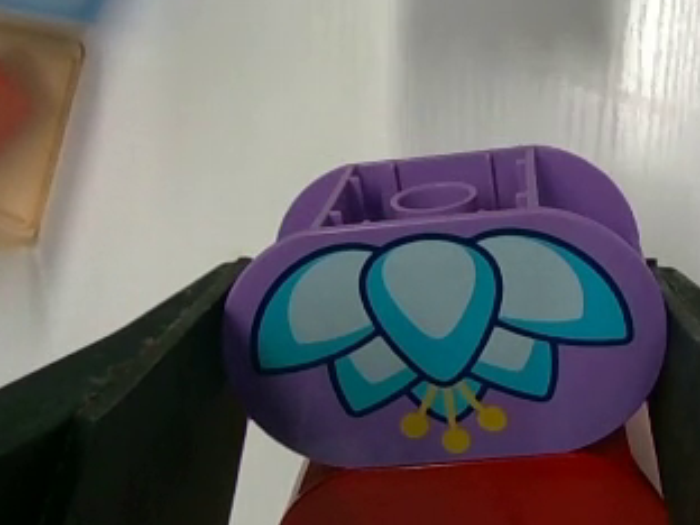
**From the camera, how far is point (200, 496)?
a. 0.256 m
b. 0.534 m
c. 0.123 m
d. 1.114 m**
c

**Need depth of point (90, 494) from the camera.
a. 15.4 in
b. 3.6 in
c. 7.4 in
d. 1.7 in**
b

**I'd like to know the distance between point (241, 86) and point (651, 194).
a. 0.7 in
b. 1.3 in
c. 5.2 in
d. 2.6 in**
c

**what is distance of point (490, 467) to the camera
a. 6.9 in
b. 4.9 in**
b

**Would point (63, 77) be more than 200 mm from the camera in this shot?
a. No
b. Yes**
b

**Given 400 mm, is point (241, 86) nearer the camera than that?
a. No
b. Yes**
b

